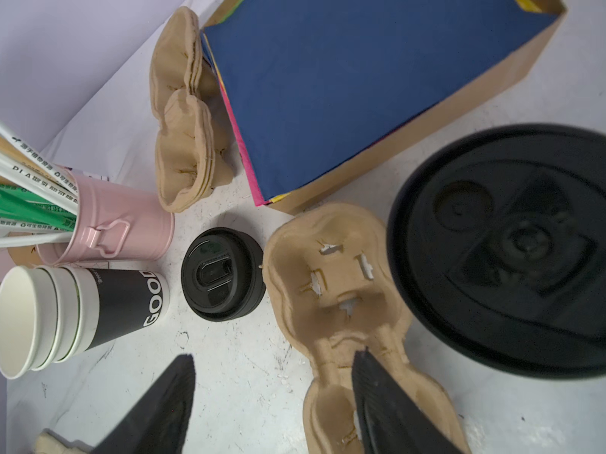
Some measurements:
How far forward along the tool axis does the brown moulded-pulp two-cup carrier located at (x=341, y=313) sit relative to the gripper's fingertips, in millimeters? 103 mm
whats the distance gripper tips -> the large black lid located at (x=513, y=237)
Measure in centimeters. 10 cm
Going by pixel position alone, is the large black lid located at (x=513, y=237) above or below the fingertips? Above
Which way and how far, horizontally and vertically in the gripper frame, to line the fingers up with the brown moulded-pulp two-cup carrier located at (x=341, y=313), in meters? Right: 0.06 m, then down: 0.08 m
